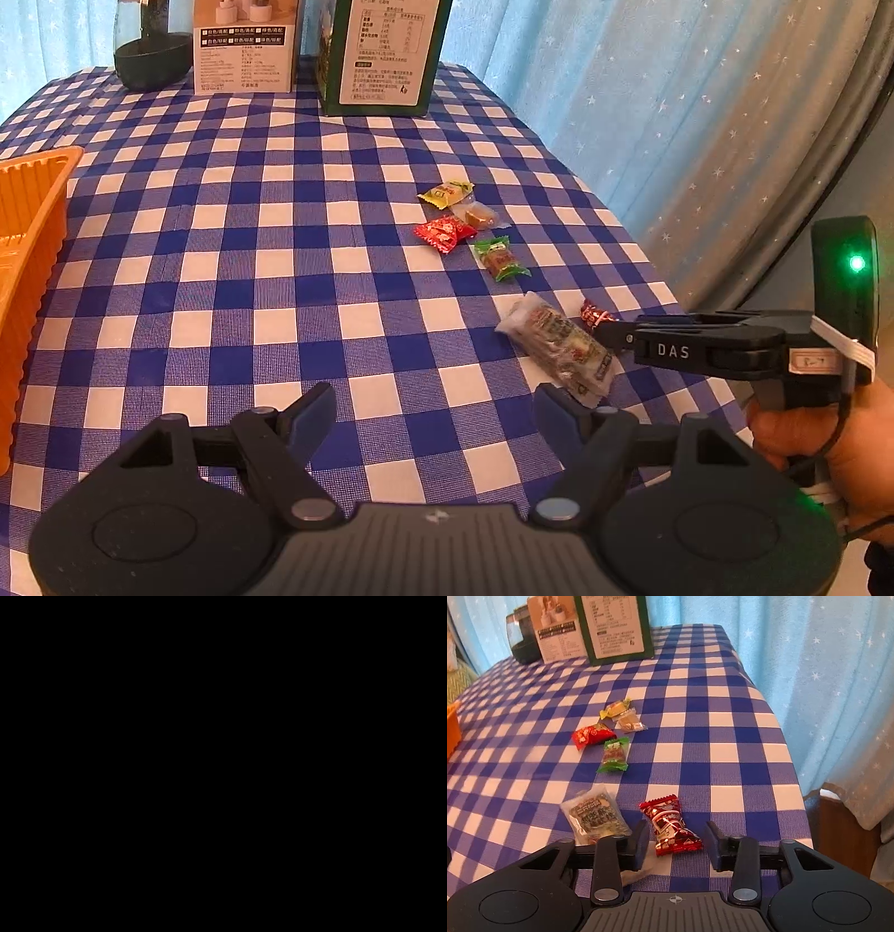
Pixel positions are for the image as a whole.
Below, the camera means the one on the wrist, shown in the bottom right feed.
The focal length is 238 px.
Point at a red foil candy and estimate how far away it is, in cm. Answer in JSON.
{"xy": [670, 824], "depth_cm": 17.0}
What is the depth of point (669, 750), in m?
0.24
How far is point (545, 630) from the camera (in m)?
0.42
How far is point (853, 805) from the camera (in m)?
0.91
